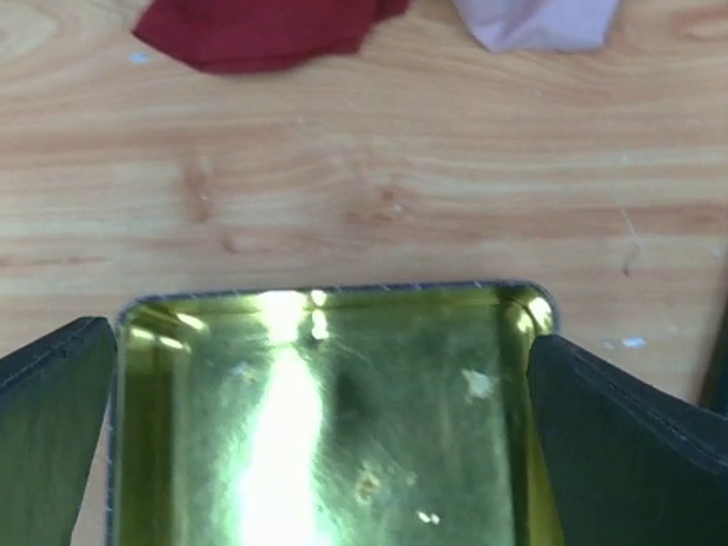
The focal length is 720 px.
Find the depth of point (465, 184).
335 millimeters

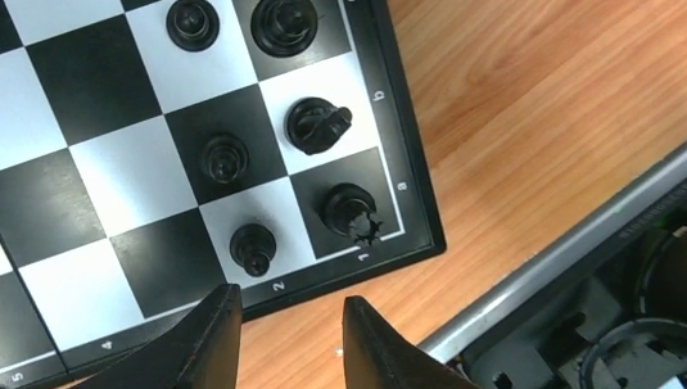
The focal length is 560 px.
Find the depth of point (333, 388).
223 millimeters

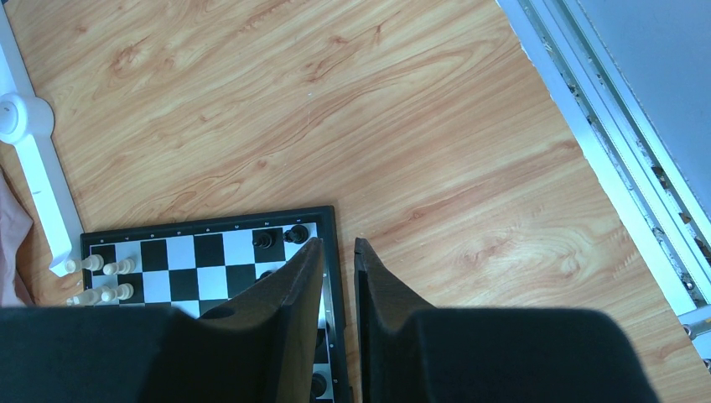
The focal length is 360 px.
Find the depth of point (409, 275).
326 millimeters

